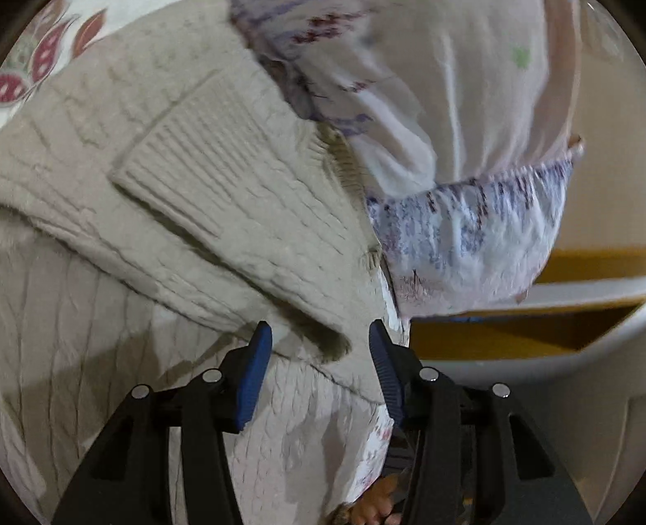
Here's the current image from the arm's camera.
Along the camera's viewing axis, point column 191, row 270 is 10.5 cm out.
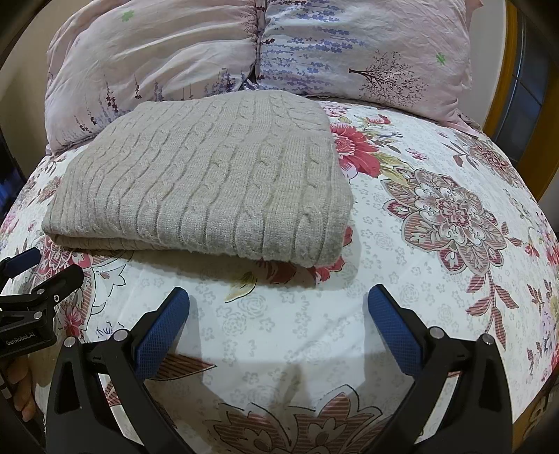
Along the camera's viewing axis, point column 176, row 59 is 22.0 cm out.
